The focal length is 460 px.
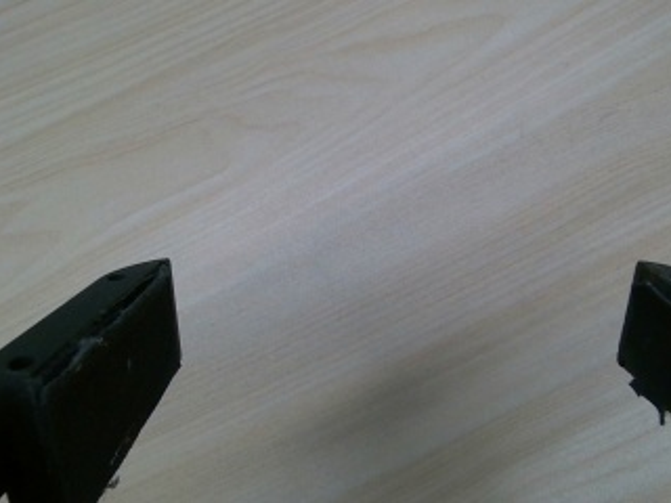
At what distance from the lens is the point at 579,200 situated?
0.156 meters

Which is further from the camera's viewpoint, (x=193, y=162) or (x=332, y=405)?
(x=193, y=162)

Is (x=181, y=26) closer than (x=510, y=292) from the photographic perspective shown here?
No

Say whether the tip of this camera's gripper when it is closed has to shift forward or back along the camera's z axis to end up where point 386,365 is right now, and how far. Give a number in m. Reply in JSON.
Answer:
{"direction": "forward", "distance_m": 0.038}

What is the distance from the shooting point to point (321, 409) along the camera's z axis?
15.0 cm

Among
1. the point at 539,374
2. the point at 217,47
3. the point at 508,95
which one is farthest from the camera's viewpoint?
the point at 217,47

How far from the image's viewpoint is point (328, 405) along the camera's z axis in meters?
0.150

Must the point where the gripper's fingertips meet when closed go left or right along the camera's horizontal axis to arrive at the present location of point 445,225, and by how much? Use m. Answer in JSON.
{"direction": "right", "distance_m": 0.025}

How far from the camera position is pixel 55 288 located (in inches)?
7.14

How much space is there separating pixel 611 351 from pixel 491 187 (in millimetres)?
67

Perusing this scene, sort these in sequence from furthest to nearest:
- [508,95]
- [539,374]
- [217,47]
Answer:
[217,47] > [508,95] > [539,374]

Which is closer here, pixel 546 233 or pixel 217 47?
pixel 546 233

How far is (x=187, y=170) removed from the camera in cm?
18.7

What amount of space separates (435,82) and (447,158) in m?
0.034

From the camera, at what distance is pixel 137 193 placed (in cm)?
18.8

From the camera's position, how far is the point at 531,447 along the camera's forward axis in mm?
136

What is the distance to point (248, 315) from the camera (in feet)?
0.539

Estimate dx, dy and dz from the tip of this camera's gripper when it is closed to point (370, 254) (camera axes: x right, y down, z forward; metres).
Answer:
(-0.002, -0.006, 0.050)

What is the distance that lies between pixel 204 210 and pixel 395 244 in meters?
0.076

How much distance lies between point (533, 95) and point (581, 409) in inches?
4.52

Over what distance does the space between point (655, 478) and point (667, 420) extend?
1.8 centimetres

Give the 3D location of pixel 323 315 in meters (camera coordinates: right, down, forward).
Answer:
(-0.004, 0.022, 0.159)

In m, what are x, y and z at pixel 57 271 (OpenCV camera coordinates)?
(-0.109, 0.008, 0.183)

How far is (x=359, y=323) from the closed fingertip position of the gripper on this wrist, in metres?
0.047

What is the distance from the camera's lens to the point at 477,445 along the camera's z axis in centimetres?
13.9

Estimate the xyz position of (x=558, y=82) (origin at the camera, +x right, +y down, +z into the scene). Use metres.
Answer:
(0.086, -0.065, 0.171)
